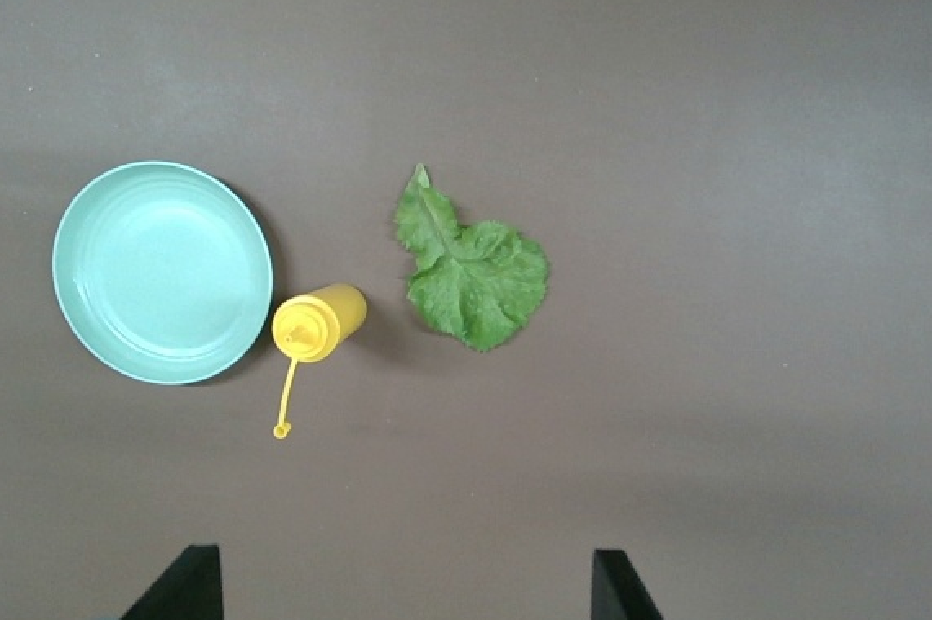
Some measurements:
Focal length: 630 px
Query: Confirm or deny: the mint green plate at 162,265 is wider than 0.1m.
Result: yes
